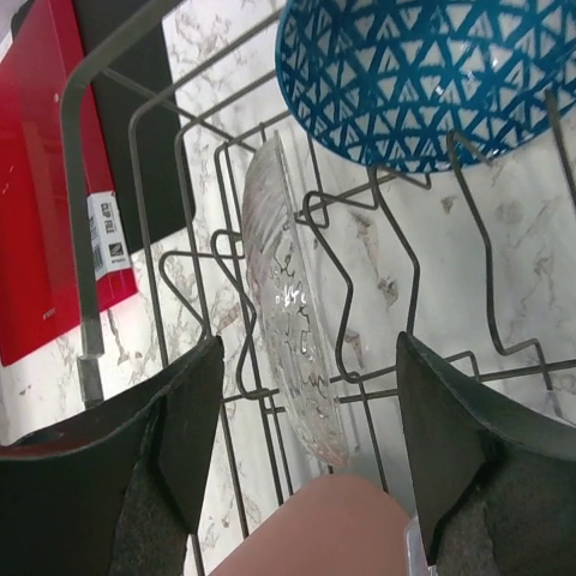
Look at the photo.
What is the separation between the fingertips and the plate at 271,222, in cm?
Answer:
4.7cm
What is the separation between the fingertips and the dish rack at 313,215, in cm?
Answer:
16.0cm
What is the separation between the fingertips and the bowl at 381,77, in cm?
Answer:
13.9cm
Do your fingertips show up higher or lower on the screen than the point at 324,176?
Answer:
lower
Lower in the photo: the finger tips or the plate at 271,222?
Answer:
the finger tips
